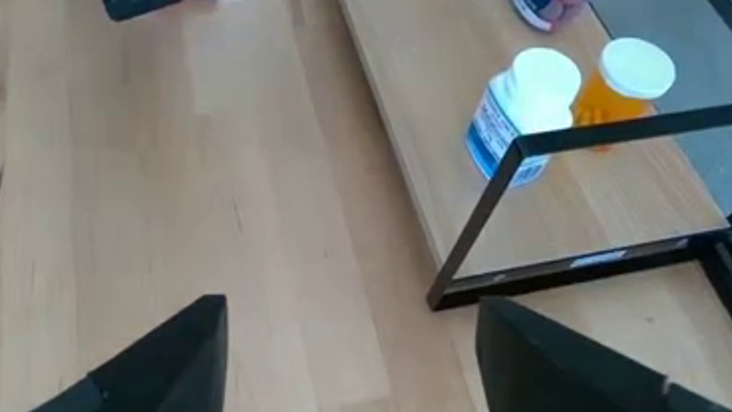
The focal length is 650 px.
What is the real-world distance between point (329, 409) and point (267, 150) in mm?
200

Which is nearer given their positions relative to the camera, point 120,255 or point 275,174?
point 120,255

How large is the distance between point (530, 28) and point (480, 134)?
0.141 meters

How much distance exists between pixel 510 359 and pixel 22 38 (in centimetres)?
54.5

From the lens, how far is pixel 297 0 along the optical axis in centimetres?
57.9

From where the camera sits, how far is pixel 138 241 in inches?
17.00

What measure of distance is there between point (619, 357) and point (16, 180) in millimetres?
459

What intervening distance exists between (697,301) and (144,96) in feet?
1.426

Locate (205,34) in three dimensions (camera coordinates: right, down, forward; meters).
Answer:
(-0.139, -0.147, 0.542)

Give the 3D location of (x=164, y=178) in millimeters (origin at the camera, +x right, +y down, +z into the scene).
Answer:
(-150, -21, 461)

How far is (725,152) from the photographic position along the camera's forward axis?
1670mm

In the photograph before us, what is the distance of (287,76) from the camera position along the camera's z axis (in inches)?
20.90

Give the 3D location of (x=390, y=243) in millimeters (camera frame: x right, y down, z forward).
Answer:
(16, 27, 462)

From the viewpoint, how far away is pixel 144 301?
1.344ft

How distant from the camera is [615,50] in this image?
0.430m

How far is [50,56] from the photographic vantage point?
50.6cm

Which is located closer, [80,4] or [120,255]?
[120,255]

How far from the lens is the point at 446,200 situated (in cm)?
43.3

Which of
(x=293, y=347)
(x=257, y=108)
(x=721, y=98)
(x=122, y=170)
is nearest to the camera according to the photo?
(x=293, y=347)

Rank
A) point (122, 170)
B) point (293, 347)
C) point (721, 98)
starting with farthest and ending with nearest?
1. point (721, 98)
2. point (122, 170)
3. point (293, 347)

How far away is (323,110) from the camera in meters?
0.517

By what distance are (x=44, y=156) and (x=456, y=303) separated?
317 millimetres
